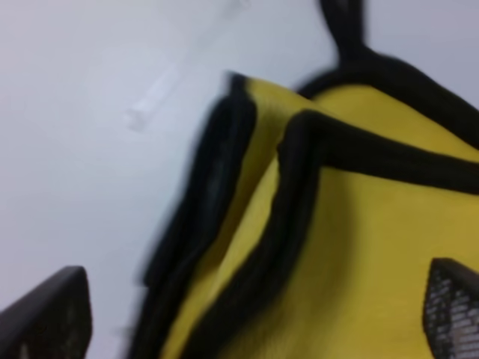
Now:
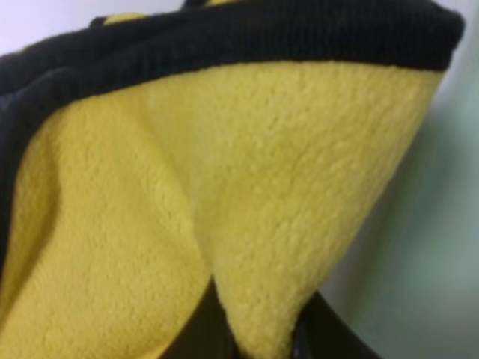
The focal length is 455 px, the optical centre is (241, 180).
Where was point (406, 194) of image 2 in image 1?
out of view
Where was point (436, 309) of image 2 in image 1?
out of view
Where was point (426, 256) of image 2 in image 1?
out of view
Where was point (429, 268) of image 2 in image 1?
out of view
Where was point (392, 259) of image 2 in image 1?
out of view
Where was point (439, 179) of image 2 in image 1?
out of view
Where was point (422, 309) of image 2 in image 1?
out of view
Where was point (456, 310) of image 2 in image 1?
out of view
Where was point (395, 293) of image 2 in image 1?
out of view
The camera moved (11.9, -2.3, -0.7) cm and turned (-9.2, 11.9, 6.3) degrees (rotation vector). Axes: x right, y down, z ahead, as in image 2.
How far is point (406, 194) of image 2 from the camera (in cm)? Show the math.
Same point in image 1: out of view, so can't triangulate
Depth ≈ 20.1 cm
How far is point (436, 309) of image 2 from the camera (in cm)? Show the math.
Same point in image 1: out of view, so can't triangulate
Depth ≈ 19.4 cm
